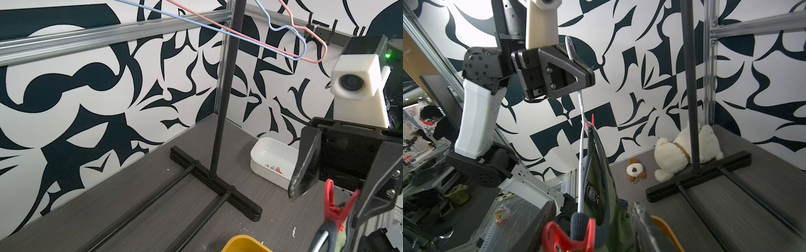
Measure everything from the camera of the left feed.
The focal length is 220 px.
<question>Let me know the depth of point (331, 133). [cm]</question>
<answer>22.6 centimetres</answer>
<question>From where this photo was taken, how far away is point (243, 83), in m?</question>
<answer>0.972 metres</answer>
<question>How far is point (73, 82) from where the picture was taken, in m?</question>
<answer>0.570 metres</answer>
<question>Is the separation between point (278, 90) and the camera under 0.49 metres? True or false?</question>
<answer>False</answer>
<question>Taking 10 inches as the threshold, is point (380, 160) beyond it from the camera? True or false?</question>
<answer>False</answer>
